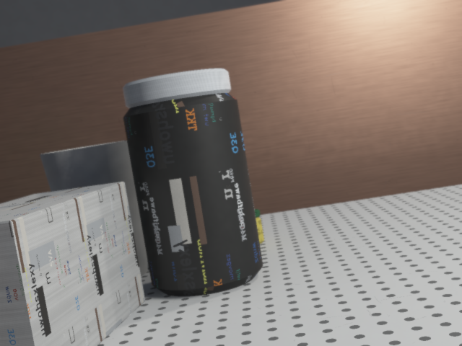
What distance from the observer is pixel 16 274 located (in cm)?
25.7

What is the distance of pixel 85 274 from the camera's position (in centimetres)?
31.1

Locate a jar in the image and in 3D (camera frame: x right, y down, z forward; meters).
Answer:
[192,182], at (-0.023, 0.006, 0.365)

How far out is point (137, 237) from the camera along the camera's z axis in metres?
0.45

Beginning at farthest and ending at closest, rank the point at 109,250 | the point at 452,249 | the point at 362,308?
the point at 452,249 → the point at 109,250 → the point at 362,308

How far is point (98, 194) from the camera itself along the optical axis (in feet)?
1.11

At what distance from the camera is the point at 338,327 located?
287 mm

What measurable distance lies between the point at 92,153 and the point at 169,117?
0.286 feet

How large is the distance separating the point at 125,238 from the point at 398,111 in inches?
25.40

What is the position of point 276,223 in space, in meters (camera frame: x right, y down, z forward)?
(0.042, 0.047, 0.579)

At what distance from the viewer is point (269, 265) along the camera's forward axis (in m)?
0.42

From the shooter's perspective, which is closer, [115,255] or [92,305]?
[92,305]

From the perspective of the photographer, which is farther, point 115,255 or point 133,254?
point 133,254

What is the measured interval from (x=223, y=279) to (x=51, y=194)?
112mm

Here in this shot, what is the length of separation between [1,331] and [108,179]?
18.0 cm

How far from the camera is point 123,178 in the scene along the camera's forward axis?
1.432 ft

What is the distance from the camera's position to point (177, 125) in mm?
362

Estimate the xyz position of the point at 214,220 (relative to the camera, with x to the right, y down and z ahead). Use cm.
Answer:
(-1.0, 2.8, 36.9)
